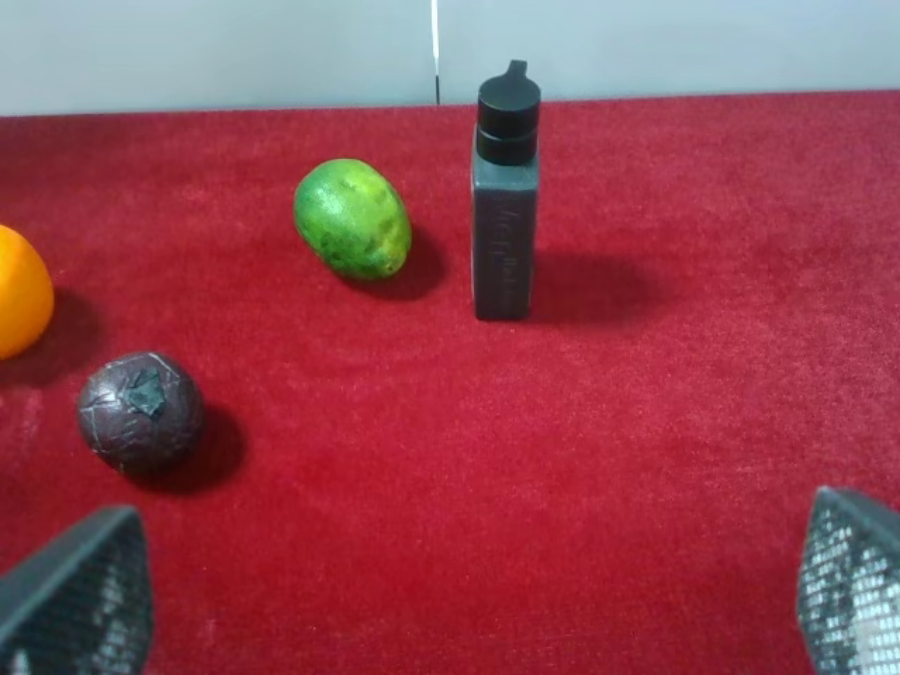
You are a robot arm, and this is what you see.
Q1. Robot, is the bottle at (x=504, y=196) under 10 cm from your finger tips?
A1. No.

